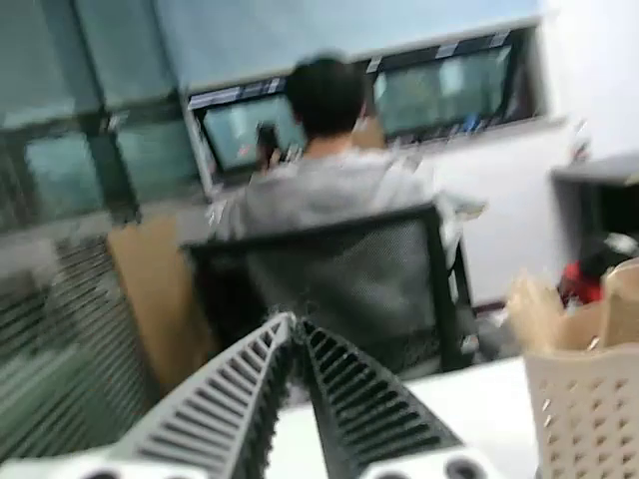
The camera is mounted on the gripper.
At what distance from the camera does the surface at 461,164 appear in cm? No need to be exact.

202 cm

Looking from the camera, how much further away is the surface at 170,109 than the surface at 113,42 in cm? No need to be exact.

35 cm

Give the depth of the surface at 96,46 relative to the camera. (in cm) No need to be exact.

113 cm

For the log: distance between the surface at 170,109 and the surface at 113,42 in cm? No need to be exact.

36 cm

